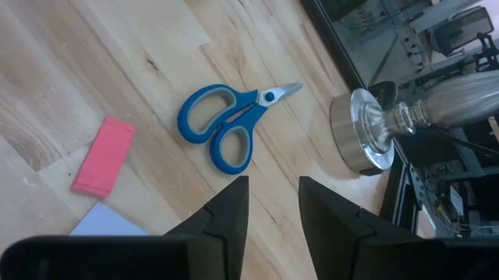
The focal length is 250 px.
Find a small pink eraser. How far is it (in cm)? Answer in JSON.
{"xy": [106, 155], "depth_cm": 15.1}
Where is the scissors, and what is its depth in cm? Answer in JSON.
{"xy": [255, 100], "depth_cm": 24.9}
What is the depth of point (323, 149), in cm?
32.5
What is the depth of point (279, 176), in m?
0.256
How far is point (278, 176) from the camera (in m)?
0.255
